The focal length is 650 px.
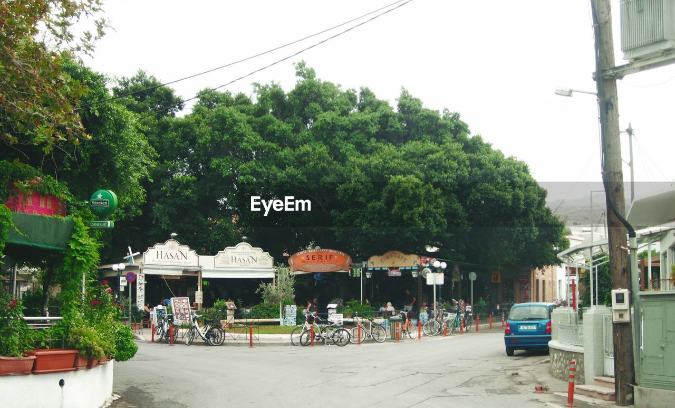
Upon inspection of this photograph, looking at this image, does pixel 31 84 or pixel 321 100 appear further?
pixel 321 100

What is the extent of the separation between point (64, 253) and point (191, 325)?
13469mm

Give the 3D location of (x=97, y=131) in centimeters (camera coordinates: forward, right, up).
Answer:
(1681, -620, 187)

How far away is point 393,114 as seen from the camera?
41281 mm

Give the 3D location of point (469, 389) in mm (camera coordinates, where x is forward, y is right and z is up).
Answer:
(13516, 2732, -3854)

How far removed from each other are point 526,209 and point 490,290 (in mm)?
10781

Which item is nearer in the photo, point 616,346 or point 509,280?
point 616,346

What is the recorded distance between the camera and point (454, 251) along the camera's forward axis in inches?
1537

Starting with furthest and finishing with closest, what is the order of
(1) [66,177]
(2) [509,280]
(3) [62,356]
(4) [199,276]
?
1. (2) [509,280]
2. (4) [199,276]
3. (1) [66,177]
4. (3) [62,356]

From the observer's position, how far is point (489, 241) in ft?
129

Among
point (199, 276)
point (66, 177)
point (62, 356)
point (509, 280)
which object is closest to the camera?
point (62, 356)

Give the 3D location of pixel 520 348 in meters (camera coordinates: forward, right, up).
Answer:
(20.16, 5.67, -4.47)

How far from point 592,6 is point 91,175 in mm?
12774

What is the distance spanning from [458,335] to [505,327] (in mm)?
9683

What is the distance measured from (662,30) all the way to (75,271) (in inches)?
435

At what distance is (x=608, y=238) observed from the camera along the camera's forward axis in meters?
12.0

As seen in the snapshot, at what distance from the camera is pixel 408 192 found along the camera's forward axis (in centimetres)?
3425

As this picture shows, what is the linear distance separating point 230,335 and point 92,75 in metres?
12.3

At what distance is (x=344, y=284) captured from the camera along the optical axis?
147 feet

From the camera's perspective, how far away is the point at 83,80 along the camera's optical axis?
1675cm

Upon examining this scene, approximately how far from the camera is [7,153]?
14.4 metres

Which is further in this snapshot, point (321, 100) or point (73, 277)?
point (321, 100)

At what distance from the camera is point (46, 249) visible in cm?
1158
